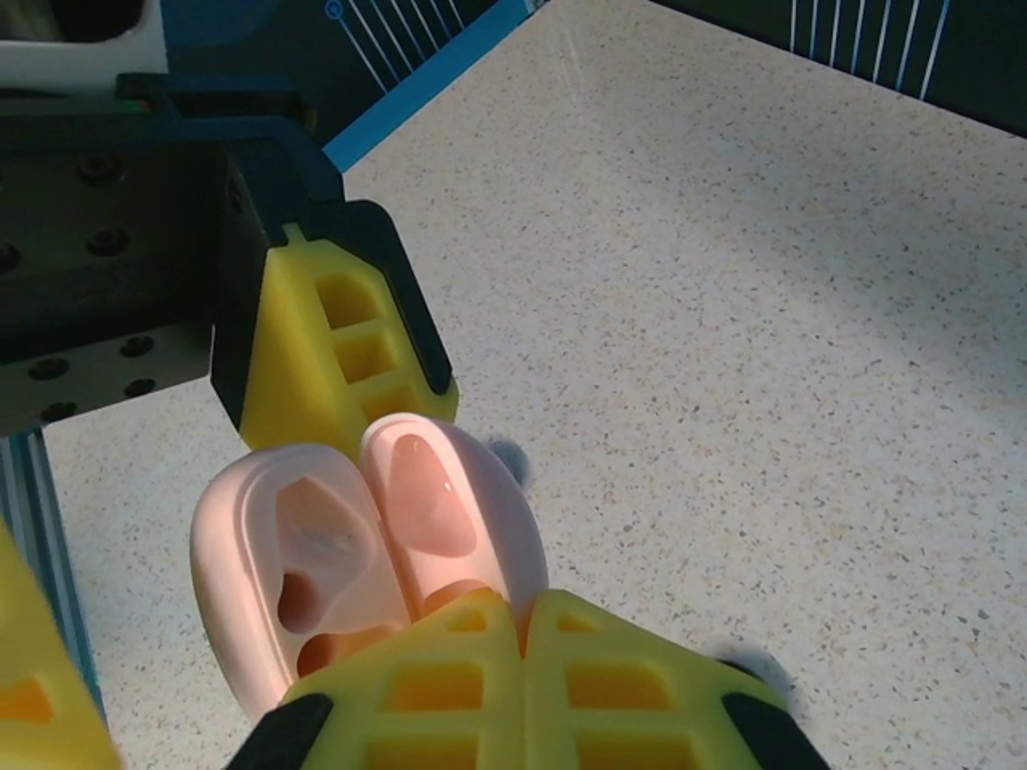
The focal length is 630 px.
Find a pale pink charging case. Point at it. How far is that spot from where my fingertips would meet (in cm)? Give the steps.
Where the fingertips would meet: at (525, 624), depth ≈ 9.3 cm
Pale pink charging case: at (323, 554), depth ≈ 8.6 cm
Forward = object depth - fingertip depth = 8.6 - 9.3 = -0.7 cm
Right of the fingertips ≈ -2.8 cm
Down from the fingertips ≈ -1.2 cm
Distance = √(forward² + right² + down²) = √((-0.7)² + (-2.8)² + (-1.2)²) = 3.1 cm
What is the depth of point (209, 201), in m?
0.113
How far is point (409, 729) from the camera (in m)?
0.058
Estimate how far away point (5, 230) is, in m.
0.095
